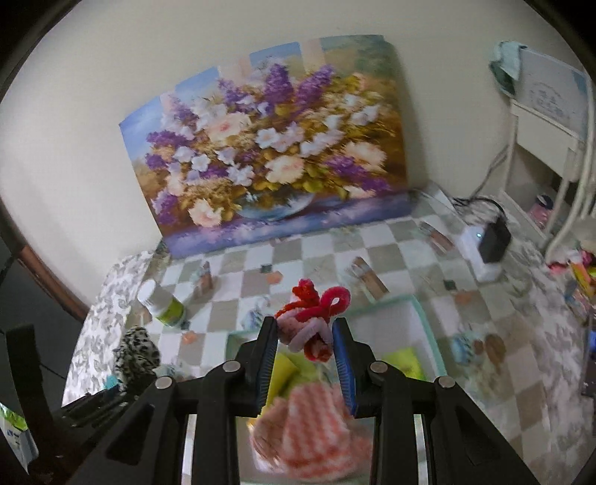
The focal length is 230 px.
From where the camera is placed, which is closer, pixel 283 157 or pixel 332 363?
pixel 332 363

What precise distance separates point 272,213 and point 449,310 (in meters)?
0.381

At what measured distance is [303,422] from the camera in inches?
8.13

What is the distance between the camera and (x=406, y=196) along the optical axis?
0.428 metres

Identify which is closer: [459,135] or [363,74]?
[363,74]

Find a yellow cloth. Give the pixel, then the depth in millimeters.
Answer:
(287, 368), 269 millimeters

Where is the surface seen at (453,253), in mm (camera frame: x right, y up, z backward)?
(284, 17, -361)

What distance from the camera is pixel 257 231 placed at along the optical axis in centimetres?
49.3

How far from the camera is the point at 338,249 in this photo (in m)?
0.432

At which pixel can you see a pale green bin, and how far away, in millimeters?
[424, 320], 279 millimeters

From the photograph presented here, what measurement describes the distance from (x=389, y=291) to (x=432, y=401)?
0.306 meters

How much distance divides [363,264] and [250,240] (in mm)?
256

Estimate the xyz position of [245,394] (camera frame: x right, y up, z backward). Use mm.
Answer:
(-19, -44, -66)

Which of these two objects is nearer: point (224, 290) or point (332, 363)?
point (332, 363)

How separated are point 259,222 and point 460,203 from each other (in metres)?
0.475

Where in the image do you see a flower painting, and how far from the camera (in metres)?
(268,149), 0.390 metres

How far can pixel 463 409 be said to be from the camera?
4.6 cm

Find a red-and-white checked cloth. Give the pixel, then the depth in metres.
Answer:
(313, 429), 0.202 metres

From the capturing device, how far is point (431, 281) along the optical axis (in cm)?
33.7

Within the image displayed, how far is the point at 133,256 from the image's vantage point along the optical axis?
629 millimetres

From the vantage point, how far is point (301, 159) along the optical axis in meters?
0.401
